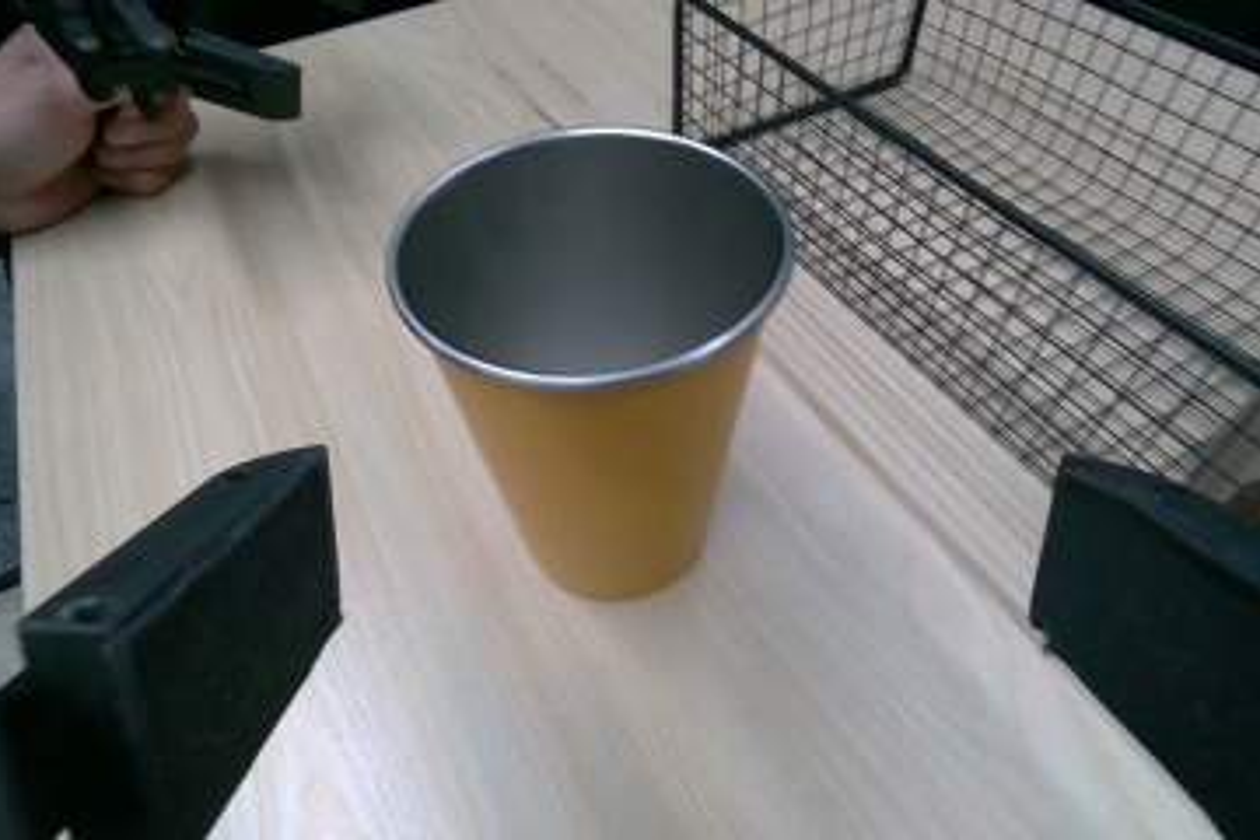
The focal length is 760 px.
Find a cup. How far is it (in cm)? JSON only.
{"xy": [589, 253], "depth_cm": 20.5}
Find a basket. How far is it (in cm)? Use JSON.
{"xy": [1058, 173], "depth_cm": 34.8}
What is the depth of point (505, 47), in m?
0.456
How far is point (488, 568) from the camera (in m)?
0.238
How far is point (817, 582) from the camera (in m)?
0.230
